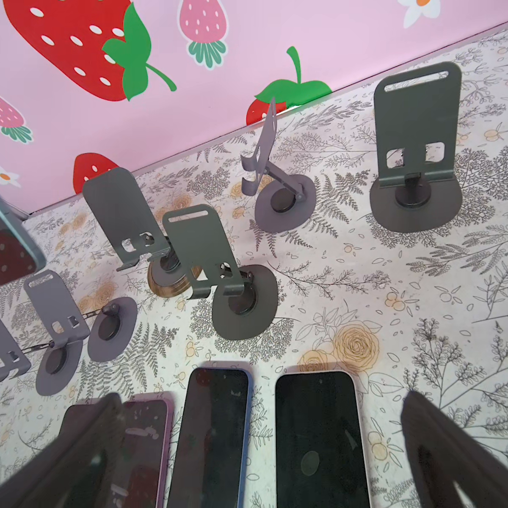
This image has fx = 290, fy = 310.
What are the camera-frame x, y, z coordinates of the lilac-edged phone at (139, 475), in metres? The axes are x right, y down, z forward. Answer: (-0.118, 0.203, 0.271)
